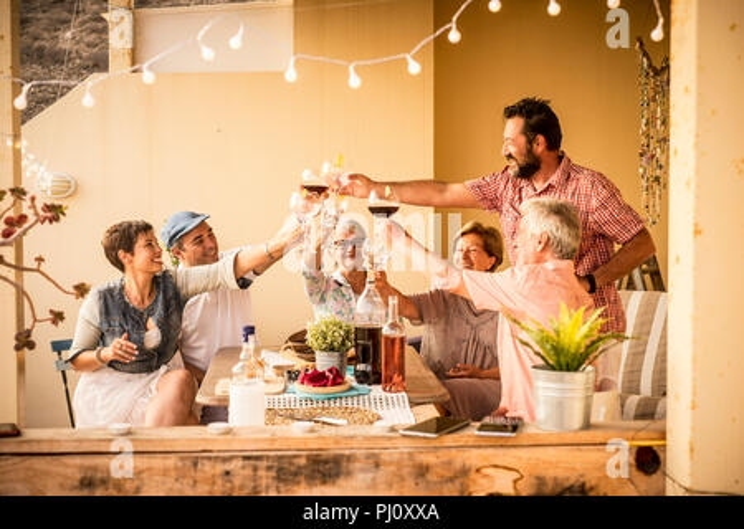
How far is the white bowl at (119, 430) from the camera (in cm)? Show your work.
Edge pixels: (108, 429), (132, 429)
True span ~ 5.0 cm
Span in the image = 132 - 108 = 24 px
Focal length ~ 740 px
Distance from the camera = focal length * true span / span in the image = 740 * 5.0 / 24 = 154.2 cm
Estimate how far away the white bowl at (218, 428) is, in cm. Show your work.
Edge pixels: (207, 428), (231, 428)
True span ~ 5.1 cm
Span in the image = 231 - 207 = 24 px
Distance from the camera = focal length * true span / span in the image = 740 * 5.1 / 24 = 157.2 cm
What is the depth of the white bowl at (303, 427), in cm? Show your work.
Edge pixels: (291, 424), (315, 424)
True span ~ 5.0 cm
Span in the image = 315 - 291 = 24 px
Distance from the camera = focal length * true span / span in the image = 740 * 5.0 / 24 = 154.2 cm
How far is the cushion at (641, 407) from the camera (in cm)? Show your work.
Edge pixels: (622, 407), (666, 407)
True span ~ 16.9 cm
Span in the image = 666 - 622 = 44 px
Distance from the camera = focal length * true span / span in the image = 740 * 16.9 / 44 = 284.2 cm
